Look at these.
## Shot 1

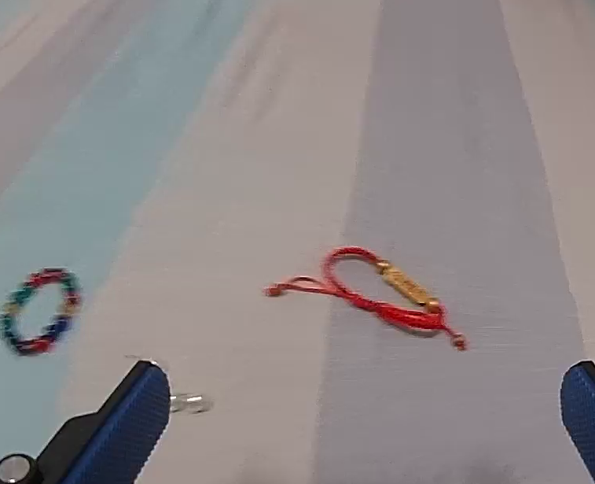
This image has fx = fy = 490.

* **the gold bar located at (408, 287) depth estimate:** 0.27 m
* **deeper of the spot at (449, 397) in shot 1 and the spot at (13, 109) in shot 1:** the spot at (13, 109) in shot 1
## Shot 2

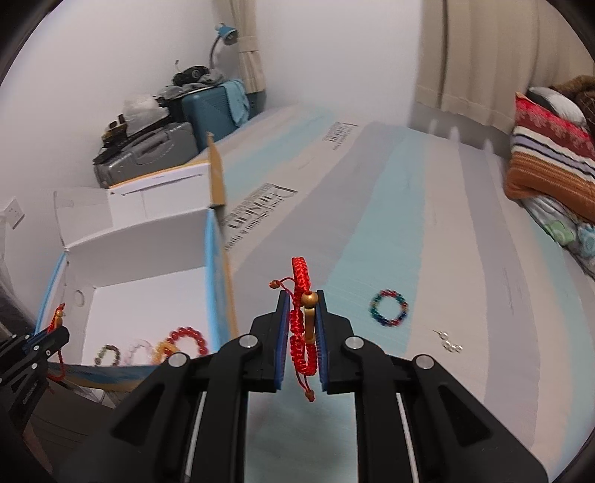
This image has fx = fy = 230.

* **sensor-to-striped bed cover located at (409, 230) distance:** 0.45 m
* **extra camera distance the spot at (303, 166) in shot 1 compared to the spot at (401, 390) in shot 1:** 0.11 m
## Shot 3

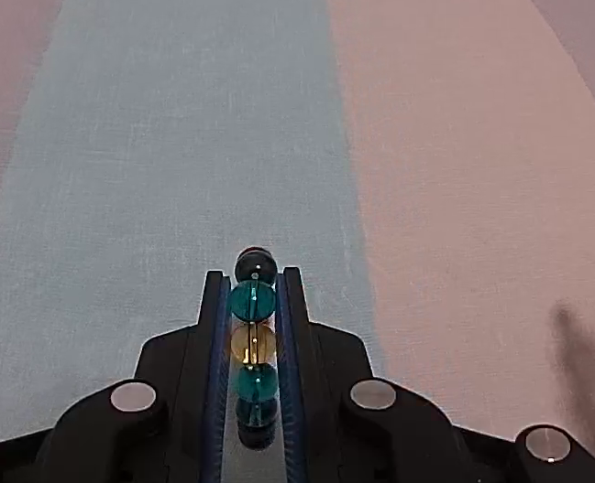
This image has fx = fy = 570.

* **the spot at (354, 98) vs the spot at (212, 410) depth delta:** 0.18 m
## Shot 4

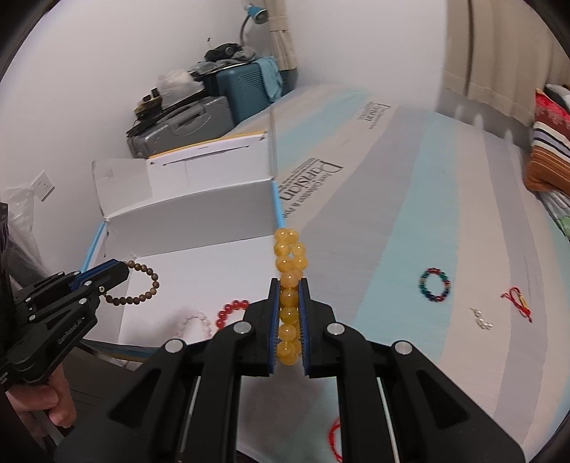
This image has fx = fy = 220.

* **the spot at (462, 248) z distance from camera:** 0.33 m
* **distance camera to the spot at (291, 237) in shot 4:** 0.13 m
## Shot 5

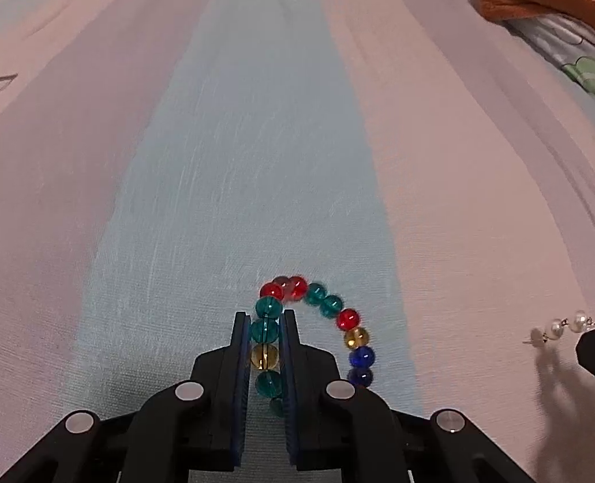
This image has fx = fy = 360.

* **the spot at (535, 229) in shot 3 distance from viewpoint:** 0.24 m
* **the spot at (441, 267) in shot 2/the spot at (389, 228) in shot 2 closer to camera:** the spot at (441, 267) in shot 2
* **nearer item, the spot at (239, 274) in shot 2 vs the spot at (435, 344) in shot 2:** the spot at (435, 344) in shot 2
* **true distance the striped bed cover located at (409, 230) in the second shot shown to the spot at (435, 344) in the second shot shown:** 0.26 m
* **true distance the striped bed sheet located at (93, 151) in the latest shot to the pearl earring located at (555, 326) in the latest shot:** 0.31 m
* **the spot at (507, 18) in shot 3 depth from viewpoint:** 0.31 m
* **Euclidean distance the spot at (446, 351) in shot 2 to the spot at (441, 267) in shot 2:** 0.17 m
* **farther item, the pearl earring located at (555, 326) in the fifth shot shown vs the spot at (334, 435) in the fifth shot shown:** the pearl earring located at (555, 326) in the fifth shot shown
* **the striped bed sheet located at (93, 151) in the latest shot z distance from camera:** 0.19 m
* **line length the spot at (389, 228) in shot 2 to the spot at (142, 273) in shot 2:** 0.50 m
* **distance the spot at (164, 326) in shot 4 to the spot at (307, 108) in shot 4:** 0.92 m
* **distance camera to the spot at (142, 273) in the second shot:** 0.35 m
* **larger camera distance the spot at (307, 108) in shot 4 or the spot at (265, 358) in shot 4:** the spot at (307, 108) in shot 4
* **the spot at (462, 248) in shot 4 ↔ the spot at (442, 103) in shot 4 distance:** 0.88 m
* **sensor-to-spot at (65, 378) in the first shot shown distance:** 0.25 m
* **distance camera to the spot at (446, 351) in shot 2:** 0.25 m
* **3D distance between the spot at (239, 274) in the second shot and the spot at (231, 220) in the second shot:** 0.16 m
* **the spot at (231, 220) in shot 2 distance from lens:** 0.48 m
